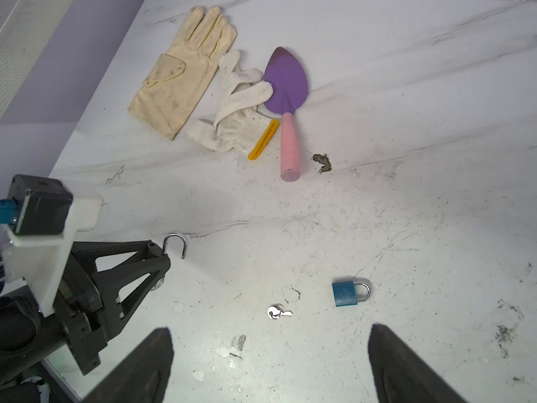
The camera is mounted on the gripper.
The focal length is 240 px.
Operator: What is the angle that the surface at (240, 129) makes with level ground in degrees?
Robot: 3
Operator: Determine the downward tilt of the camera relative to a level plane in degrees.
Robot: 67
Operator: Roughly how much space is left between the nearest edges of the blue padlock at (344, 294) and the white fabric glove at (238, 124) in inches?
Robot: 8.2
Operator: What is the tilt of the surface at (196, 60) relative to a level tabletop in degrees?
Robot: 9
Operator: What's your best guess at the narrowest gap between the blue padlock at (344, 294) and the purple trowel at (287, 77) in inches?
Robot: 4.9
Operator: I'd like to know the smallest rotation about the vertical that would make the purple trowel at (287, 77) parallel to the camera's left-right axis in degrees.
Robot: 88
